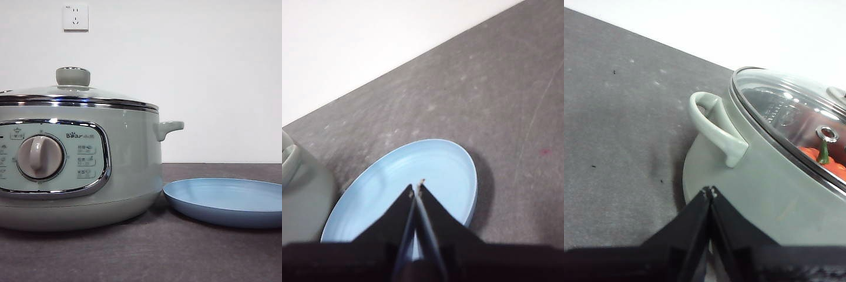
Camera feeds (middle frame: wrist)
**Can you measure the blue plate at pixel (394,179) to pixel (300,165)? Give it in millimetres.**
120 mm

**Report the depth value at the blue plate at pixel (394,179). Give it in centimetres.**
36.8 cm

